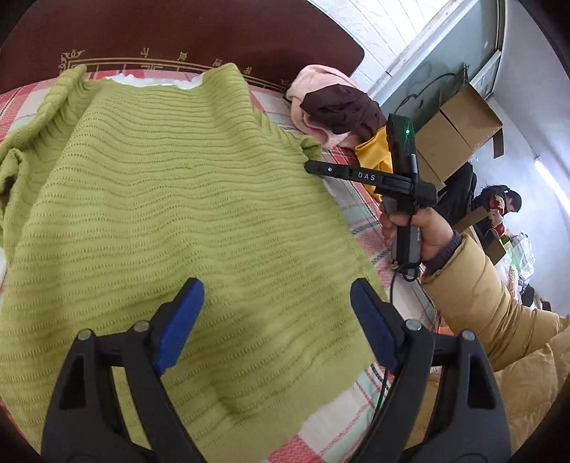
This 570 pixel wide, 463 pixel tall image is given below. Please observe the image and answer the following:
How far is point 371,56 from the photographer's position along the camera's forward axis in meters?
0.507

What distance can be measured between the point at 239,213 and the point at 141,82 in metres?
0.255

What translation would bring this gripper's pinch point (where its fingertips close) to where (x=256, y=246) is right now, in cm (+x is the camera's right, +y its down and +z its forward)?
(-1.9, -1.9, 5.9)

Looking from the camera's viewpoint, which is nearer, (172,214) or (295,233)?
(172,214)

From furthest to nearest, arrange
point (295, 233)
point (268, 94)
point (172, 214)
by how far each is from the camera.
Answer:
point (268, 94) > point (295, 233) > point (172, 214)

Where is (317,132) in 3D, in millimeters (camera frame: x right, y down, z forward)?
(71, -178, 376)

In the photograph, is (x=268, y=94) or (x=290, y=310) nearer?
(x=290, y=310)

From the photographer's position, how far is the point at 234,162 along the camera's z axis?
0.229 metres

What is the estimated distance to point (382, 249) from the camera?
12.36 inches

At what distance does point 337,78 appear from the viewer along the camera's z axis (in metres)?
0.384

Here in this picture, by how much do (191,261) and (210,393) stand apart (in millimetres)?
94

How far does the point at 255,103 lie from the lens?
0.352 meters

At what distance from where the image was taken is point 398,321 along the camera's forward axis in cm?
7.4

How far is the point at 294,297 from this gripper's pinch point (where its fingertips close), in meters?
0.057

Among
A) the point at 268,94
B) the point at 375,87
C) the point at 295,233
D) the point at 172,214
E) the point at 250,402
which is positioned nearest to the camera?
the point at 250,402

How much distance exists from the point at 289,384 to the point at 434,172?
1402mm

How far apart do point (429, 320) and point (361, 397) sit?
0.220 meters

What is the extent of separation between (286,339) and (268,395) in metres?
0.047

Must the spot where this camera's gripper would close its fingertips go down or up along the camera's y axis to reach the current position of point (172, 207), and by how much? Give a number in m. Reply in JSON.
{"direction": "up", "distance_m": 0.052}

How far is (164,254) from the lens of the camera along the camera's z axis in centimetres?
14.1

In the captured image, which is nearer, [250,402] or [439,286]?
[250,402]

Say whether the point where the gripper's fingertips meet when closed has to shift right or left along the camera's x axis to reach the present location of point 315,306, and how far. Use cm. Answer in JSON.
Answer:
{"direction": "right", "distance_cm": 3.3}

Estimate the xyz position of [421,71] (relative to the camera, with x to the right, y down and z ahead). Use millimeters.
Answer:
(621, -684, 614)

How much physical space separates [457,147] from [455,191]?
0.512 m

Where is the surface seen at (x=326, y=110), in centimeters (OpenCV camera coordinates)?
(8.2, -20.2, 33.2)

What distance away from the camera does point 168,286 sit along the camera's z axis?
0.427 feet

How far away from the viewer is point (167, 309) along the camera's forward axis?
0.083 meters
